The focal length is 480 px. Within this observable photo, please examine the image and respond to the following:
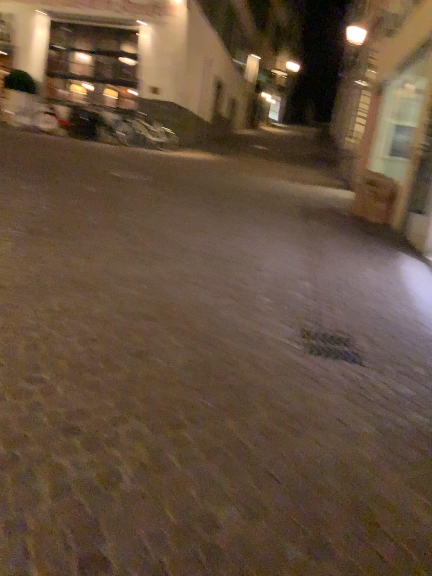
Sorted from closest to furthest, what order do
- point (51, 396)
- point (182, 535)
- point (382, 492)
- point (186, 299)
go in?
point (182, 535)
point (382, 492)
point (51, 396)
point (186, 299)

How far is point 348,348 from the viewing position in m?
3.26

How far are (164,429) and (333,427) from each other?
2.64ft

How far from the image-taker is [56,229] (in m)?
4.68

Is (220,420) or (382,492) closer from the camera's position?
(382,492)

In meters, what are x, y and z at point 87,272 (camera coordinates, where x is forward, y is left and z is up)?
(3.76, 1.00, 0.07)

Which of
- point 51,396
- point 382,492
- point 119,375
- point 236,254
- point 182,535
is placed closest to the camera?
point 182,535

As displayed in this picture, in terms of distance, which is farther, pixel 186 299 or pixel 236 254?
pixel 236 254

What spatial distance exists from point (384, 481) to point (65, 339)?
70.0 inches

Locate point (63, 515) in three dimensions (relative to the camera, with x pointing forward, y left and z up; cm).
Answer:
(153, 49, -75)

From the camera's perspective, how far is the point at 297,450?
2.04 meters

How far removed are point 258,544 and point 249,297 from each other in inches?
97.1

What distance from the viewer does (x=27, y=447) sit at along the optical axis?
1.81 m

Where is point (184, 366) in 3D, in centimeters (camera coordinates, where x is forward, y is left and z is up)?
(262, 17, -47)

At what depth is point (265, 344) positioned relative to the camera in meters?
3.10

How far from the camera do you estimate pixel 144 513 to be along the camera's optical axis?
159 cm

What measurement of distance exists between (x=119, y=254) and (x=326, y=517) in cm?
311

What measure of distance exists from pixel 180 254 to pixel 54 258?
1227 millimetres

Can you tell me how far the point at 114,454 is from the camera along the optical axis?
1842mm

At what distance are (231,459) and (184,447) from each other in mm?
196

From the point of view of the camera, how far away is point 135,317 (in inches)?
124

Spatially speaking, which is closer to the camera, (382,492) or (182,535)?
(182,535)

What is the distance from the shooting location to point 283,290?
419 cm
